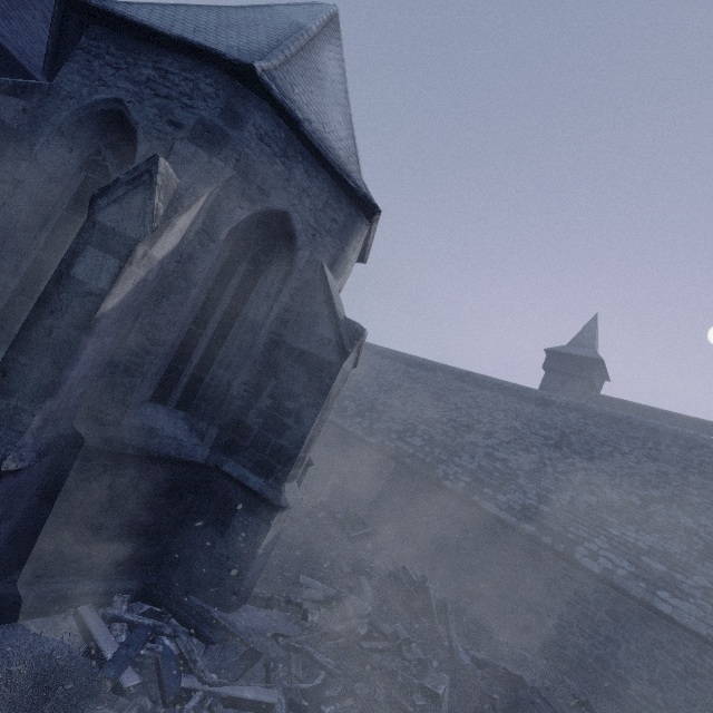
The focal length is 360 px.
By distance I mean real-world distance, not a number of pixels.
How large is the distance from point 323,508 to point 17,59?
1361cm

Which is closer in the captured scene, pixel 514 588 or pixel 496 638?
pixel 496 638

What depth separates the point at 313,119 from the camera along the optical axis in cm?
593

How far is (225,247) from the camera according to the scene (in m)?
5.39

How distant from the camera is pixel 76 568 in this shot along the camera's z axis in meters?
4.80

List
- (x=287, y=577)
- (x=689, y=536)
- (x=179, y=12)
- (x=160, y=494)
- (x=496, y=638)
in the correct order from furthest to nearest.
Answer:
(x=689, y=536), (x=496, y=638), (x=287, y=577), (x=179, y=12), (x=160, y=494)

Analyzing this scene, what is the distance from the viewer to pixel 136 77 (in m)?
4.82

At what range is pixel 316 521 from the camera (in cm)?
1154

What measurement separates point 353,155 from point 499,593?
13.0m

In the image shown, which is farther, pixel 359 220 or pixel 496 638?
pixel 496 638

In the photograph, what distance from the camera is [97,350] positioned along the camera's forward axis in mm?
3996

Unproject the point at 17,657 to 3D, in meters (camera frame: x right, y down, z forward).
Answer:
(-3.51, 3.12, 3.69)

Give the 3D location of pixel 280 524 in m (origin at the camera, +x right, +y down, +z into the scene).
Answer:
(-1.24, 2.71, 5.77)

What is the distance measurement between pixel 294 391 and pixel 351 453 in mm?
11924

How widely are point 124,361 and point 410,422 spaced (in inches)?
579

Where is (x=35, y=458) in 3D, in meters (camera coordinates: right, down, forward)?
(-3.16, 1.00, 3.51)

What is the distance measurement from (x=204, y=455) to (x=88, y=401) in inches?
74.5

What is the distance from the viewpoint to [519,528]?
37.4 feet

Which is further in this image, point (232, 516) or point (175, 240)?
point (232, 516)

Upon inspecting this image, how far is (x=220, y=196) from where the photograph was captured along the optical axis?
16.0 ft

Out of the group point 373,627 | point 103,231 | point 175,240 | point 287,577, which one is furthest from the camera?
point 287,577

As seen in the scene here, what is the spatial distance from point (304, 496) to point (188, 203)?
10783mm

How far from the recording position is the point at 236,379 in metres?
5.87
